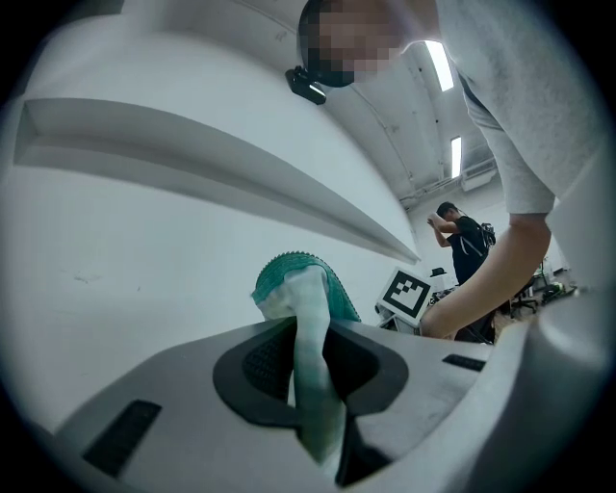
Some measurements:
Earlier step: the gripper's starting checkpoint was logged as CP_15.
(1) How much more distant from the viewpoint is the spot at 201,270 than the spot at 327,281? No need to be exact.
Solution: 0.24 m
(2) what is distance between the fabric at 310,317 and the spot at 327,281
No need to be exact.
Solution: 0.03 m
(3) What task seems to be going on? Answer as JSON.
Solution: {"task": "handling a piece of cloth with a gripper"}
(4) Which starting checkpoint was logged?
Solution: The starting checkpoint was logged as CP_15.
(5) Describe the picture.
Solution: A fisheye view shows a gripper holding a green and white cloth near a white wall, with a person leaning in close and another standing in the background.
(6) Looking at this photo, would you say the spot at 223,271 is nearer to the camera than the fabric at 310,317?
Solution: no
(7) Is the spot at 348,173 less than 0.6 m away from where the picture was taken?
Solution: no
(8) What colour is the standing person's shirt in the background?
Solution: Black
